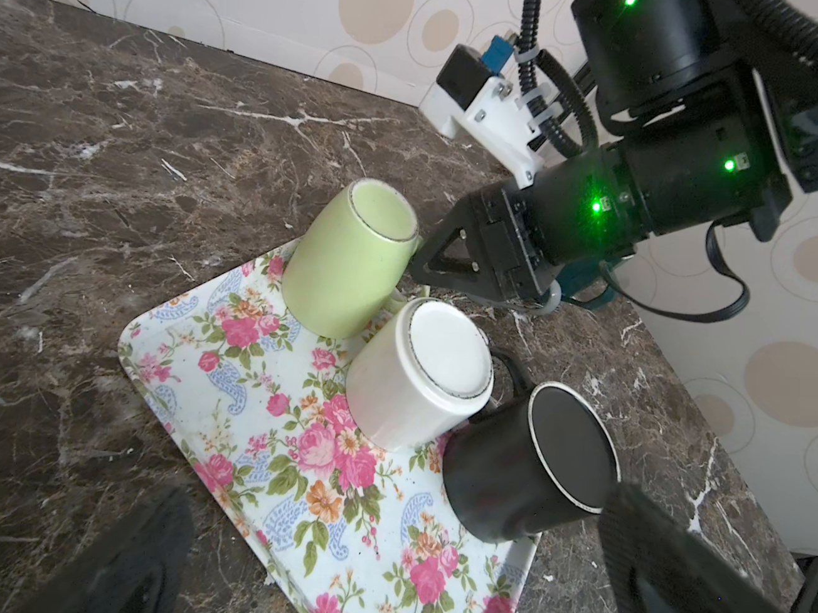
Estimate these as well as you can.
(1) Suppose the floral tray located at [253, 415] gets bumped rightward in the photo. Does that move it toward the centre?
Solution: yes
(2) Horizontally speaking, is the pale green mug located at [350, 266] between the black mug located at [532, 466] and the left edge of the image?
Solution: yes
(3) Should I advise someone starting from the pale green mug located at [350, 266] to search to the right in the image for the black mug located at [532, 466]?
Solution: yes
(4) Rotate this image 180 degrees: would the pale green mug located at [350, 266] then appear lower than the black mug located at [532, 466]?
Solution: yes
